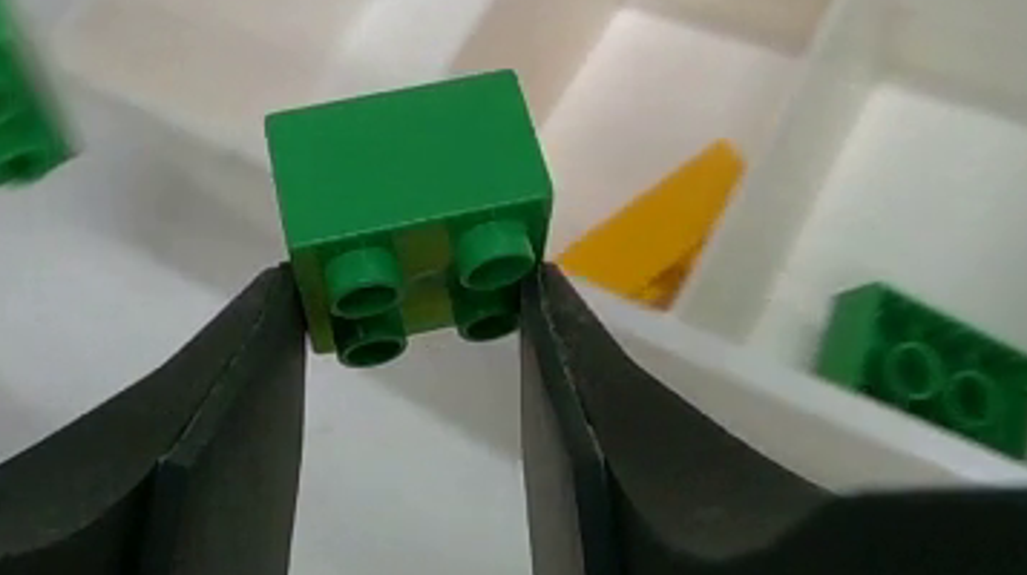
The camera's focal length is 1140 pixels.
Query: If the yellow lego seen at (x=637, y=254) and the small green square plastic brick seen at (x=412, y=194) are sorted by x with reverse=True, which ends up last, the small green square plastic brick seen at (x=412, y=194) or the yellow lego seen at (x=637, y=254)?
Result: the small green square plastic brick
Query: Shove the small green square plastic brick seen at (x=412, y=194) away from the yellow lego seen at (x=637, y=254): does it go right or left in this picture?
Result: left
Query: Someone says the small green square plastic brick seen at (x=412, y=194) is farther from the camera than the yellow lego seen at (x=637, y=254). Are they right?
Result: no
